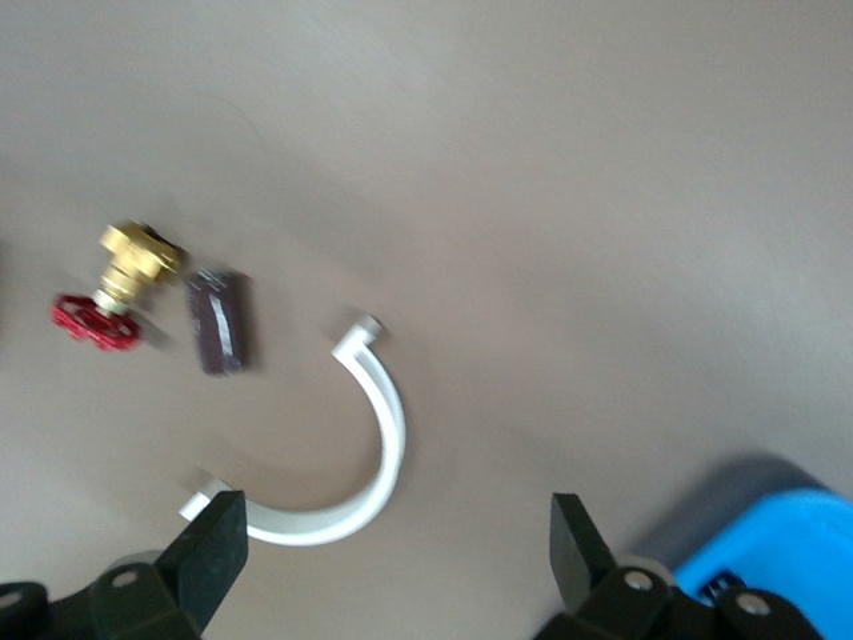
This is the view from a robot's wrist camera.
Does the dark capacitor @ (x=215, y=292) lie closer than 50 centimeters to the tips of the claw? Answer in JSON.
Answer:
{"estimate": true}
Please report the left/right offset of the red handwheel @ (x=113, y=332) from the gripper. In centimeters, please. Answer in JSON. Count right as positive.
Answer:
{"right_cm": -18.5}
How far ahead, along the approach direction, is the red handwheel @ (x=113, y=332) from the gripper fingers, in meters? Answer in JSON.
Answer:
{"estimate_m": 0.156}
